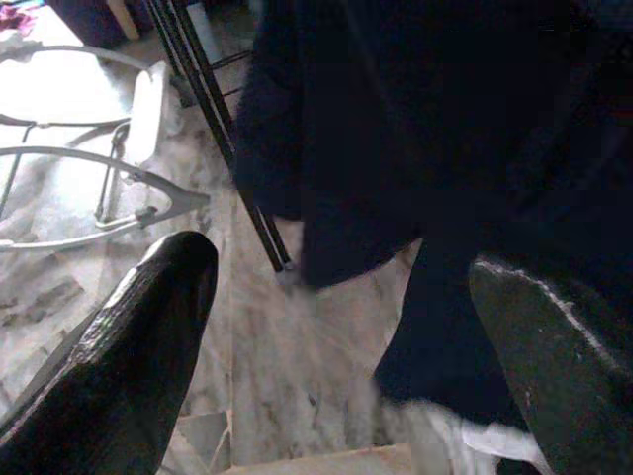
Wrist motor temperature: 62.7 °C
Depth estimate for the rack leg seen at (223, 138), please. Answer in centimeters. A rough figure will do. Return JSON.
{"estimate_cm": 64}
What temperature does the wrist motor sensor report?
62.7 °C
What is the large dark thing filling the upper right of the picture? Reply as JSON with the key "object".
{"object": "dark hanging cloth"}
Distance, the spot at pixel (570, 426) to the rack leg seen at (223, 138), in centimeters? A rough figure will do. Return JSON.
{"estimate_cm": 64}
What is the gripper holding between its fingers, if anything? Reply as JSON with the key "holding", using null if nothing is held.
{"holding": null}
Looking from the camera, how much further away is the spot at pixel (312, 354) than the spot at pixel (570, 426), in centimeters? A rough figure will do. Return JSON.
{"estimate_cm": 70}
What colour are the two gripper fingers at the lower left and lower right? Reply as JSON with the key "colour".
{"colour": "black"}
